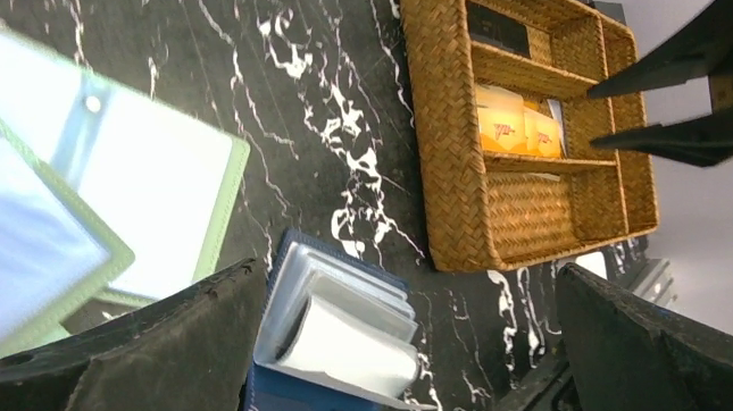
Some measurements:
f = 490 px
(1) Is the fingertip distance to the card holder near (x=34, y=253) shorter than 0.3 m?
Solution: yes
